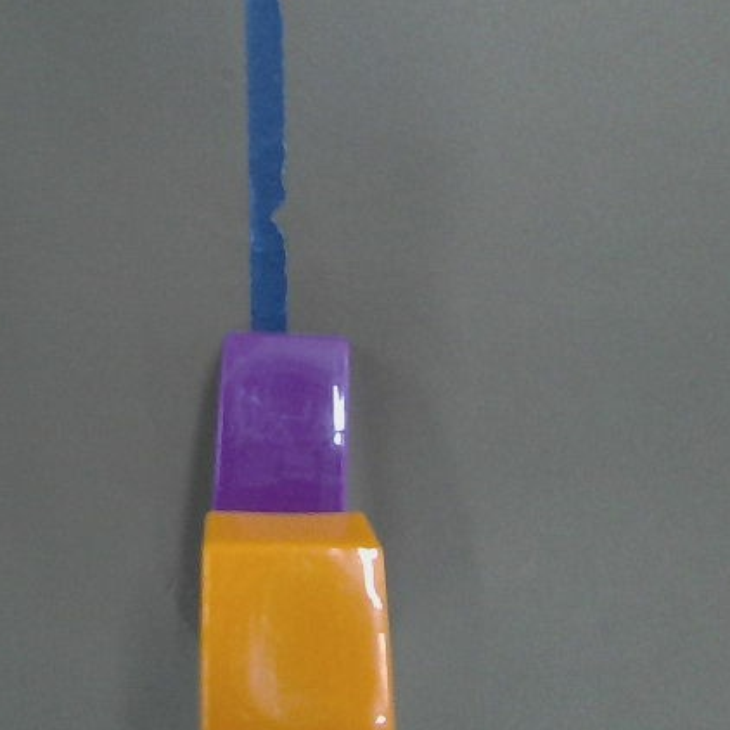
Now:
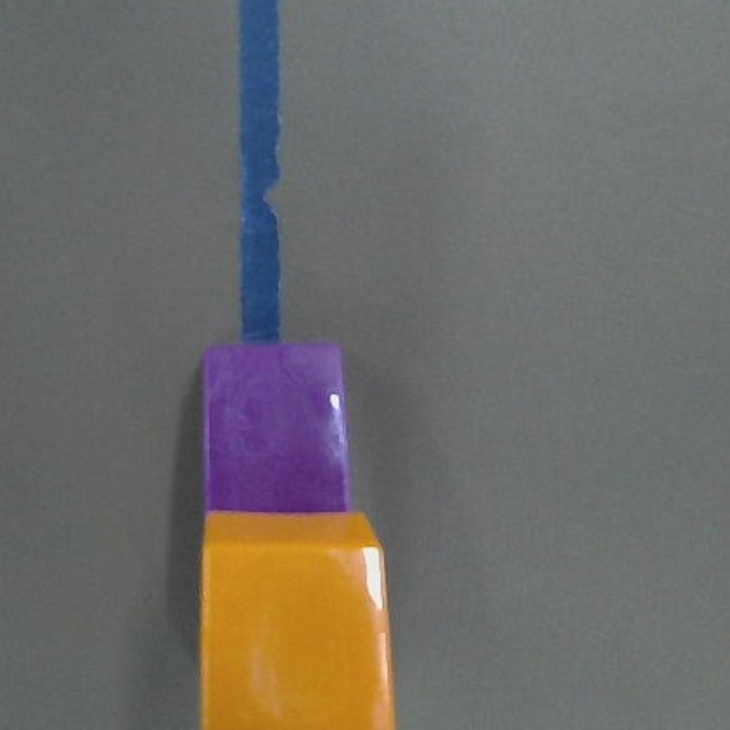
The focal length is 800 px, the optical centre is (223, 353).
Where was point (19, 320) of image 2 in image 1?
[39, 316]
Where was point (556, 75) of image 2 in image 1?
[558, 81]
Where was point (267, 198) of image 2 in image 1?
[276, 200]
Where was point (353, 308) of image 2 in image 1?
[358, 307]
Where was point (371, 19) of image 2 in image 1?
[378, 28]
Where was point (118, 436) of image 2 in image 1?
[132, 427]
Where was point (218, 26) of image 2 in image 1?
[230, 35]
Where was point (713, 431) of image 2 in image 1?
[707, 429]
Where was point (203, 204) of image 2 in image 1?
[214, 206]
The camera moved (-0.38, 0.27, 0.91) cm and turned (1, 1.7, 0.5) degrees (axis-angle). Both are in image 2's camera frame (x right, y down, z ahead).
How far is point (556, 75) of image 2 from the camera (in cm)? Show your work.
Match in image 1: (558, 81)
Lens distortion: small
Without the rotation = (558, 81) rotated by (-1, -1.7, -0.5) degrees = (526, 97)
Shift in x = 526 - 556 = -30 px
Pixels from centre = 526 - 223 = 303 px
Depth = (focal length * move right - pixels from centre * move ahead) / shift = (800 * (-0.38) - 303 * 0.91) / (-30) = (-304 - 275.73) / (-30) = -579.73 / (-30) = 19.3 cm
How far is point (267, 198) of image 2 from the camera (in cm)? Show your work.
Match in image 1: (276, 200)
Lens distortion: small
Without the rotation = (276, 200) rotated by (-1, -1.7, -0.5) degrees = (251, 214)
Shift in x = 251 - 267 = -16 px
Pixels from centre = 251 - 223 = 28 px
Depth = (focal length * move right - pixels from centre * move ahead) / shift = (800 * (-0.38) - 28 * 0.91) / (-16) = (-304 - 25.48) / (-16) = -329.48 / (-16) = 20.6 cm
